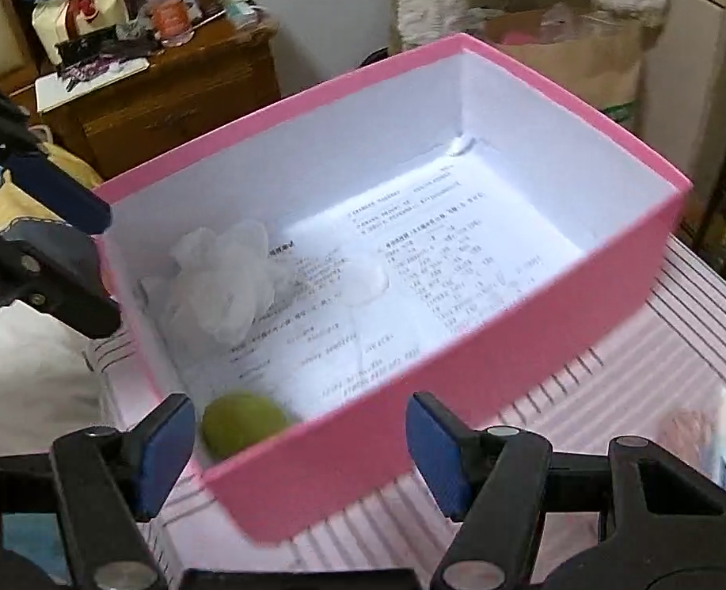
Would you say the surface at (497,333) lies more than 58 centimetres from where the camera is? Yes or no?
no
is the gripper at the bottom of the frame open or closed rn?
It's open, with a wide gap between the two fingers.
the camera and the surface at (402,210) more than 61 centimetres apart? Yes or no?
no
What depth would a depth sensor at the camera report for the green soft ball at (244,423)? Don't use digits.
thirty centimetres
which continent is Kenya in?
Kenya is in Africa.
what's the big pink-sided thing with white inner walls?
An open box
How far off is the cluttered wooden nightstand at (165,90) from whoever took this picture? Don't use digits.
ninety-nine centimetres
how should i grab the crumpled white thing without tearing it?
Pinch it gently with light force and lift it slowly, since it looks thin and flimsy.
